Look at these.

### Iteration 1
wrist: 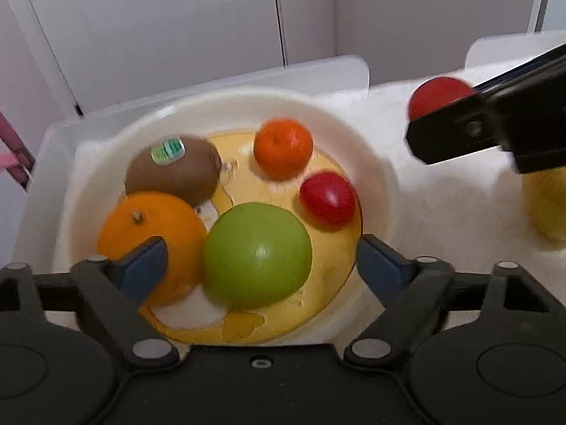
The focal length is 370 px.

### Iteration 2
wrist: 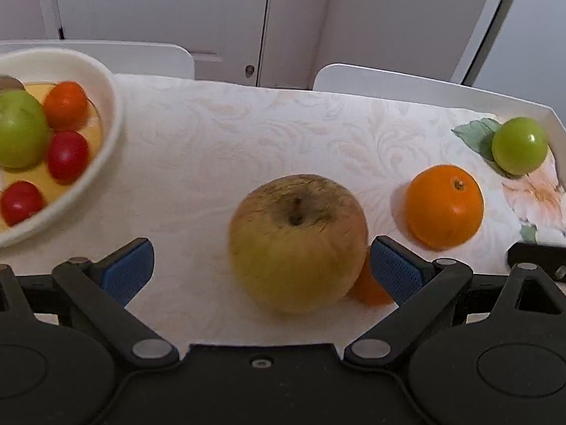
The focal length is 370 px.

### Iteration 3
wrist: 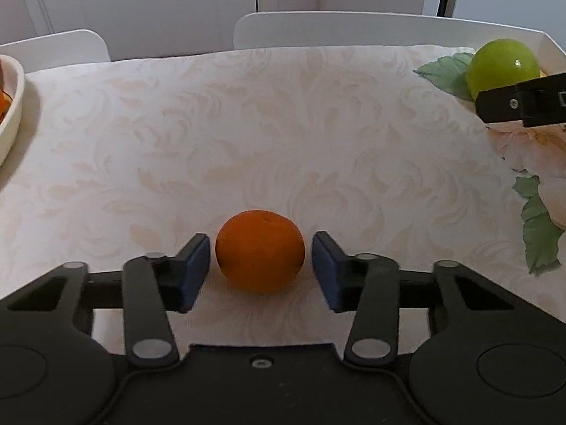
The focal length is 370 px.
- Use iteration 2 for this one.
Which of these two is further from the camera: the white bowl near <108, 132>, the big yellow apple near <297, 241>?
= white bowl
